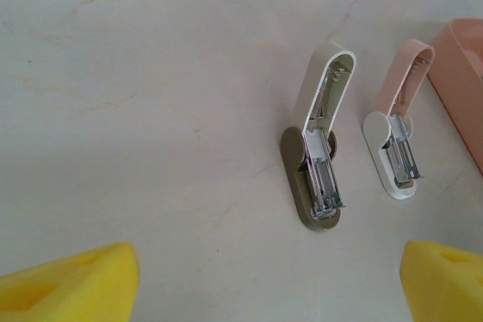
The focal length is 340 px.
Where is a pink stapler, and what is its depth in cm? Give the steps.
Position in the image: (388, 125)
Endpoints: (387, 191), (404, 43)
Apparent size = √((404 - 387)² + (191 - 43)²) = 149 px
True size ≈ 10.6 cm
Distance from the camera = focal length · true size / apparent size = 340 · 10.6 / 149 = 24.2 cm
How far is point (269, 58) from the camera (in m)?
0.26
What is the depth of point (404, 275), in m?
0.09
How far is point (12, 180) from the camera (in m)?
0.15
